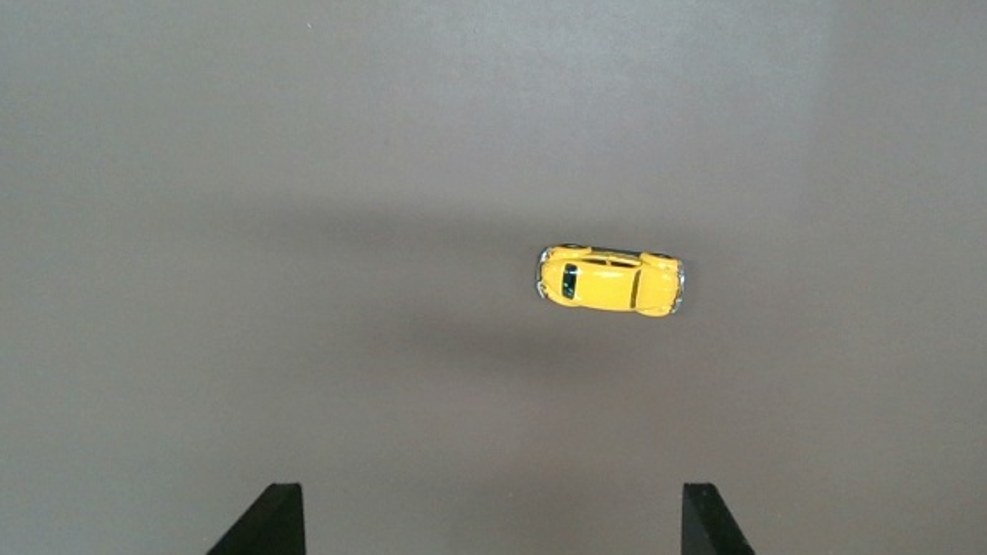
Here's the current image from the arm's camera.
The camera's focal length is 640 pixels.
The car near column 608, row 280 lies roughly 32 centimetres from the fingertips.
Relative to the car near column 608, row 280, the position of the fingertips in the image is lower.
